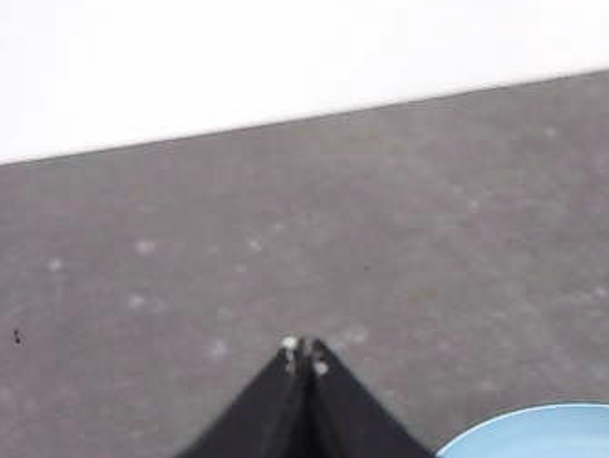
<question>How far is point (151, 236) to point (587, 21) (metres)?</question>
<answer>Approximately 0.549 metres</answer>
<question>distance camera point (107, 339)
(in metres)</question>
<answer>Approximately 0.535 metres</answer>
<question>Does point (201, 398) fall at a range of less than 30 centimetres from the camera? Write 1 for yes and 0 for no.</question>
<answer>0</answer>
